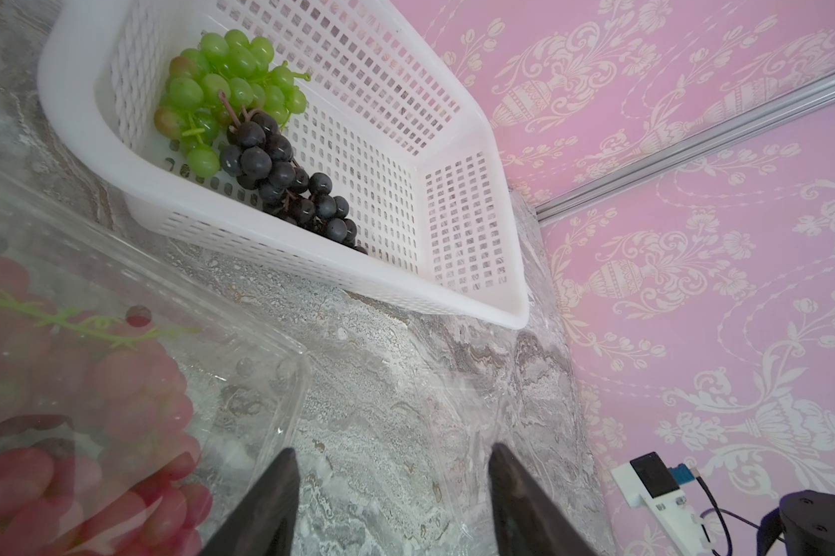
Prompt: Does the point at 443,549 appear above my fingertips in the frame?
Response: No.

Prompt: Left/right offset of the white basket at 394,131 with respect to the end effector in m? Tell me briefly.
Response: For the white basket at 394,131: 0.001 m to the left.

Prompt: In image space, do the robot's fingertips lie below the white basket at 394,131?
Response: Yes.

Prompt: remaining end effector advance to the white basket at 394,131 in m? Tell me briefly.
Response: Roughly 0.368 m.

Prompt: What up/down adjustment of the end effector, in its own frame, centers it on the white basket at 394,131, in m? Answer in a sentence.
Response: The gripper's vertical error to the white basket at 394,131, expressed in its own frame, is 0.046 m up.

